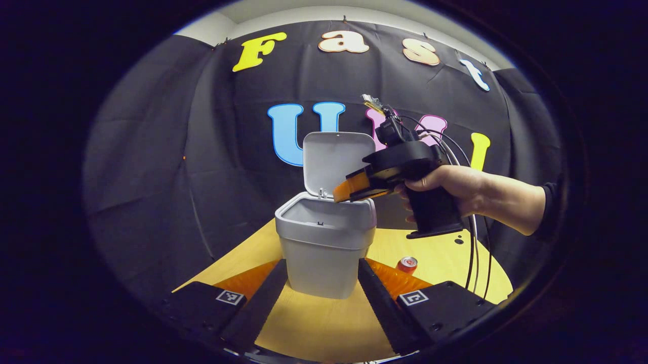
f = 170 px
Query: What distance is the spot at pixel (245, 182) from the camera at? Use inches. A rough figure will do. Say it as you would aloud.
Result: twenty-nine inches
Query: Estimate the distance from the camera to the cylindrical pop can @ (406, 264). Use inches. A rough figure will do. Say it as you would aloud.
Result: fourteen inches
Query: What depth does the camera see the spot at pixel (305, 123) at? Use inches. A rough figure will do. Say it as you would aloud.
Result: twenty-four inches
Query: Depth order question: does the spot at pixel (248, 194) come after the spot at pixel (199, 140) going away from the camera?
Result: yep
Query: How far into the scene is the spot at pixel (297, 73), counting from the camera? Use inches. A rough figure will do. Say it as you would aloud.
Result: twenty-one inches
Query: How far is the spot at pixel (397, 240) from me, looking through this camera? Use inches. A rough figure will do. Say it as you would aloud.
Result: twenty-five inches
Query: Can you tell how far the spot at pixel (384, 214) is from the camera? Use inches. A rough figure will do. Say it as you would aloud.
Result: twenty-eight inches
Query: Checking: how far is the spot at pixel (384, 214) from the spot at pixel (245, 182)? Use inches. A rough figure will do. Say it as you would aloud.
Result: twenty-eight inches
